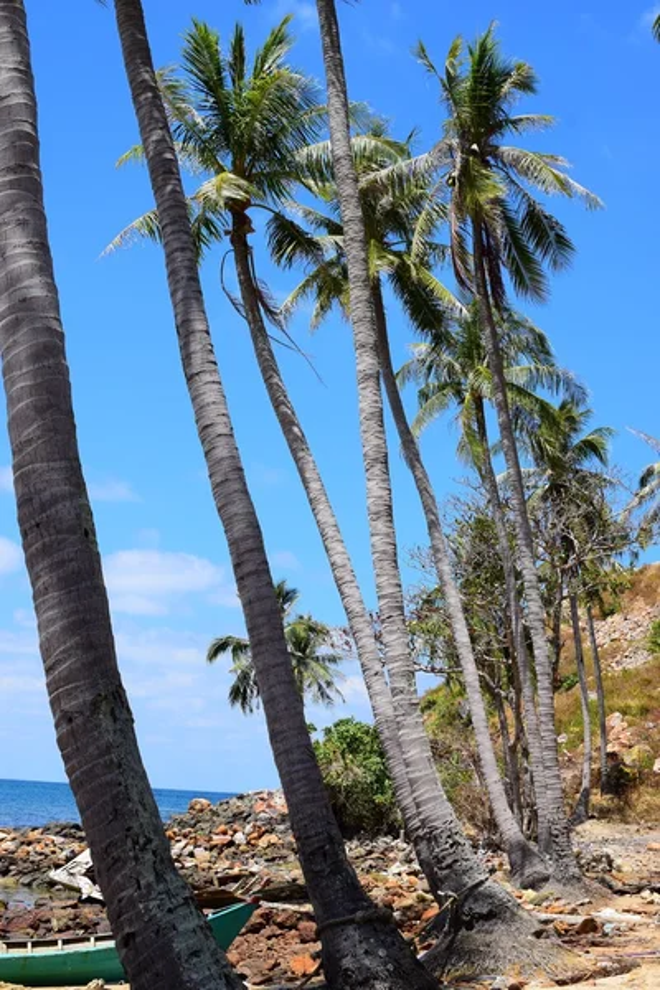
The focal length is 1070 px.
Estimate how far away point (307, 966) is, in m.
11.32
